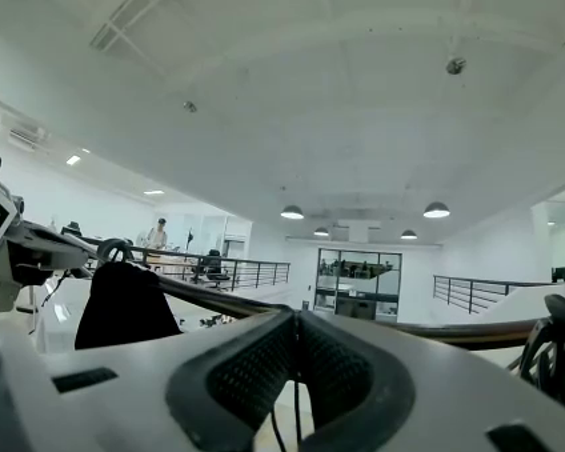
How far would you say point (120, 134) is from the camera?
2.357 m

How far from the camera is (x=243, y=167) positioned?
165.93 inches

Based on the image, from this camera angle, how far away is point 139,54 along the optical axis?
1812 mm

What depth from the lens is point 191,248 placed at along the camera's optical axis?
6.189 meters

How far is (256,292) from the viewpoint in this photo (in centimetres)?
605.7

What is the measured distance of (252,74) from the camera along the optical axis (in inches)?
88.09

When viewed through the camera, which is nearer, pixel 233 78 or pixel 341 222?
pixel 233 78

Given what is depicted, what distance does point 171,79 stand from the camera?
2309 mm

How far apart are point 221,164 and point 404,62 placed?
3489 millimetres

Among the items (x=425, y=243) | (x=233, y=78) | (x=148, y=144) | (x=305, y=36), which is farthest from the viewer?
(x=425, y=243)

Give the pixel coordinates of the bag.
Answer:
(125, 308)

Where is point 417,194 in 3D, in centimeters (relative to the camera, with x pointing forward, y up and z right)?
(424.2, 74.7, 328.1)

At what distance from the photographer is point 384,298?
644.8 centimetres

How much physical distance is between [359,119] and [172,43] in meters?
2.806

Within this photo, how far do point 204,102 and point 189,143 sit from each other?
2.512ft

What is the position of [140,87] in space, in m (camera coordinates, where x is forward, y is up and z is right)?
(2.128, 1.852, -1.998)

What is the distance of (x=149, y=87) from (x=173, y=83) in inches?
13.87

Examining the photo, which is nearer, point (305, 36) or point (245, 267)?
point (305, 36)
